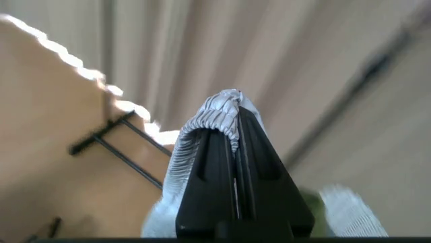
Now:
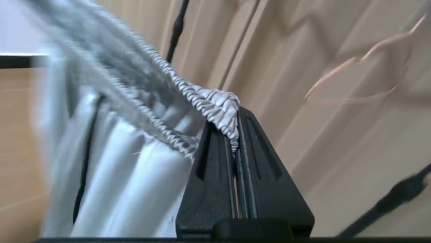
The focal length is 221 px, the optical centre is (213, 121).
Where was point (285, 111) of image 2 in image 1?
[254, 17]
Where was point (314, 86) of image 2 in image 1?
out of view
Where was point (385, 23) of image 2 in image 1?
out of view
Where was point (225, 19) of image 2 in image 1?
out of view
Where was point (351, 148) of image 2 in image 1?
[322, 46]
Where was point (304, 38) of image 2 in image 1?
out of view
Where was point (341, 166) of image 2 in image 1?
[312, 67]
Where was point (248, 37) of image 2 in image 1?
out of view
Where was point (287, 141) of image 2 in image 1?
[258, 51]
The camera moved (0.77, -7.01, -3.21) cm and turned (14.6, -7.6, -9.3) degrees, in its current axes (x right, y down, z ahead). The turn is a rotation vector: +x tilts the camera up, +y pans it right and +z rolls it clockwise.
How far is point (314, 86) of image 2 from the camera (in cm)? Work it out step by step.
Same point in image 1: out of view, so can't triangulate
Estimated depth ≈ 60.1 cm
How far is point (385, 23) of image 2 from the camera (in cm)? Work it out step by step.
Same point in image 1: out of view, so can't triangulate
Estimated depth ≈ 48.7 cm
